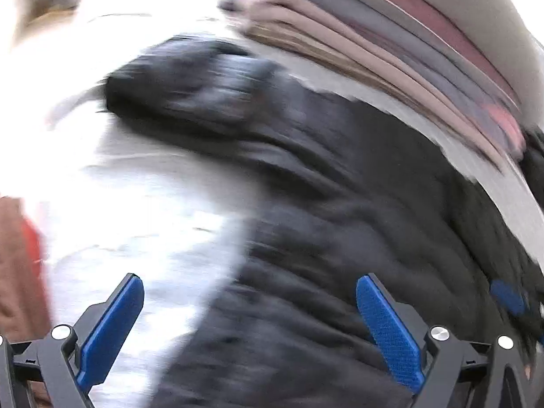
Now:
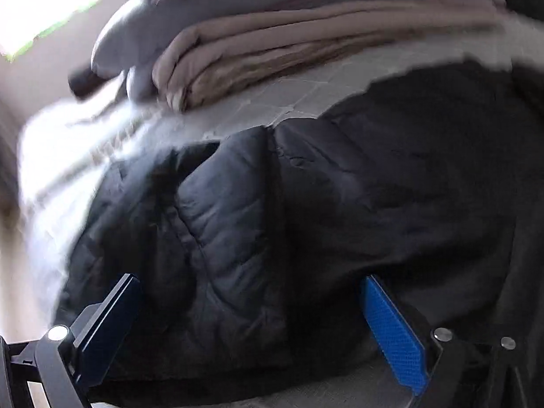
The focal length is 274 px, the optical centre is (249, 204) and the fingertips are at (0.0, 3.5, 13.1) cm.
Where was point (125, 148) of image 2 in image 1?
[195, 25]
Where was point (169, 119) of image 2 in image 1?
[234, 32]
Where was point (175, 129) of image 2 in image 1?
[234, 39]
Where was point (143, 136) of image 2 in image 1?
[212, 28]
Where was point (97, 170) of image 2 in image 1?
[165, 26]
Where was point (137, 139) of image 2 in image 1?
[206, 27]
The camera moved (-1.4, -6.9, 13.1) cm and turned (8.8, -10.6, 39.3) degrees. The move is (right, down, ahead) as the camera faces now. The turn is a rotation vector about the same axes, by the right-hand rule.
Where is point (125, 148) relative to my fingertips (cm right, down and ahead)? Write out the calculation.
Same point in image 1: (195, 25)
Lens distortion: too large to triangulate
Estimated depth: about 31.3 cm
Right of the camera: about -15.6 cm
Down from the camera: about -7.0 cm
From the fingertips = (right, down, depth) - fingertips = (-15.6, -7.0, 31.3) - (0.0, 3.5, 13.1) = (-15.6, -10.5, 18.2) cm
If I closed now, would that point be between the fingertips? no
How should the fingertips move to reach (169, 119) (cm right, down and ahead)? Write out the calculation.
Same point in image 1: (234, 32)
Lens distortion: too large to triangulate
Estimated depth: about 32.9 cm
Right of the camera: about -10.3 cm
Down from the camera: about -10.9 cm
From the fingertips = (right, down, depth) - fingertips = (-10.3, -10.9, 32.9) - (0.0, 3.5, 13.1) = (-10.3, -14.4, 19.8) cm
If I closed now, would that point be between the fingertips? no
